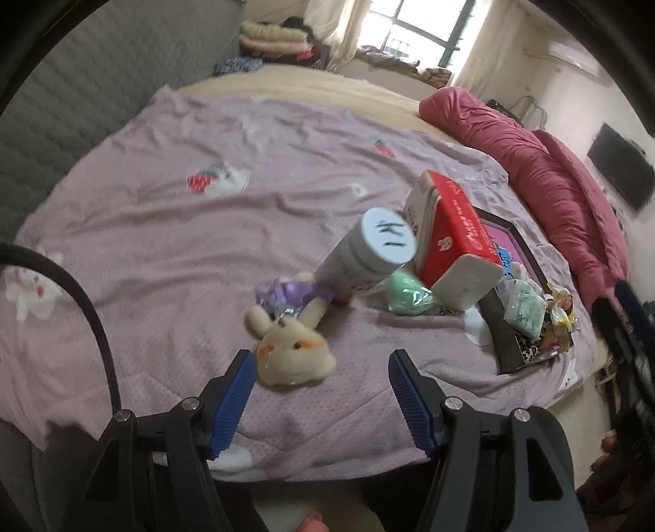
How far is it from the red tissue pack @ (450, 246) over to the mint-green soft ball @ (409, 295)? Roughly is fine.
0.07 meters.
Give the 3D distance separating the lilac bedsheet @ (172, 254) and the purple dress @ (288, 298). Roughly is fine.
0.13 meters.
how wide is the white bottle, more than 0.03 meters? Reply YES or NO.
YES.
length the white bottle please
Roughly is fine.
0.08 meters.
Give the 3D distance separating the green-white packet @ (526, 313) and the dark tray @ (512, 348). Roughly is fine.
0.05 meters.
